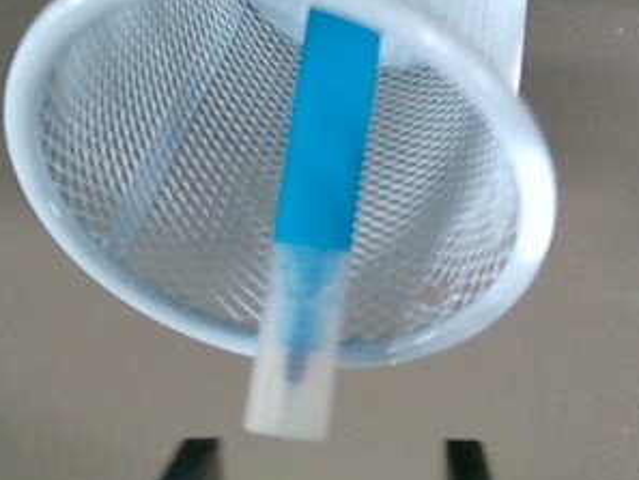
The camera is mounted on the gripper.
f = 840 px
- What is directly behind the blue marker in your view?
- A white mesh cup
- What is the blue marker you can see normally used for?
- Writing or drawing
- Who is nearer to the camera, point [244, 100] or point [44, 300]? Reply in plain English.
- Point [244, 100] is the nearer one.
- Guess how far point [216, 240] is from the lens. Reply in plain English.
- Depth: 17.8 centimeters.
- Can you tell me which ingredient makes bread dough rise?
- Yeast
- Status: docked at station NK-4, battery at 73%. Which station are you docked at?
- NK-4
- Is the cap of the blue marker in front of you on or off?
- On
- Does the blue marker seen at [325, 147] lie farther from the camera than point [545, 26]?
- no
